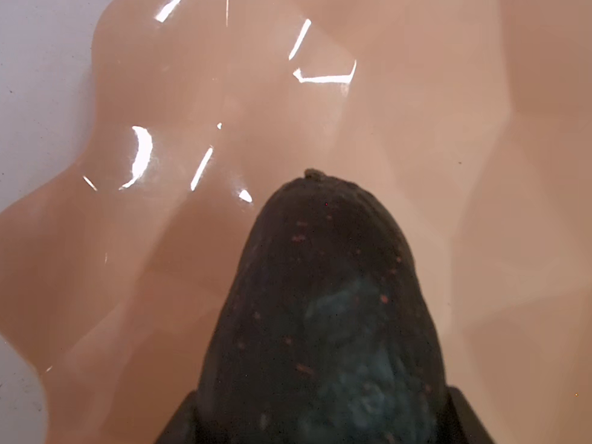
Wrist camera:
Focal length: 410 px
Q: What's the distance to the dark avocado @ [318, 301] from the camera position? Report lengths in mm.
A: 76 millimeters
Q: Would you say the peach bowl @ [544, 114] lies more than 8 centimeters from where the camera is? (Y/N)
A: Y
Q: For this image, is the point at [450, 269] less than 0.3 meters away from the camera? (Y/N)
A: Y
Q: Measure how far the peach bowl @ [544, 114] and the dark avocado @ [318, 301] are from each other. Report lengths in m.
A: 0.127 meters
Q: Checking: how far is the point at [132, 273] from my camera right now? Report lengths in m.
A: 0.173 meters
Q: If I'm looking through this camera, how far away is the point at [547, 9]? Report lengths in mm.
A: 134 millimeters
